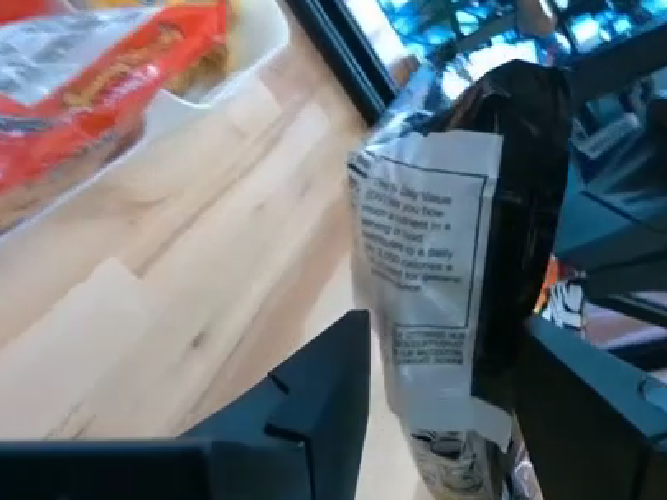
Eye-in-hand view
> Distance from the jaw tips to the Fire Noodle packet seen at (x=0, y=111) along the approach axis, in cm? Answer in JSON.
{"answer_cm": 5.4}
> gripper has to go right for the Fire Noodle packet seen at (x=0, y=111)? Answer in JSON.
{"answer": false}
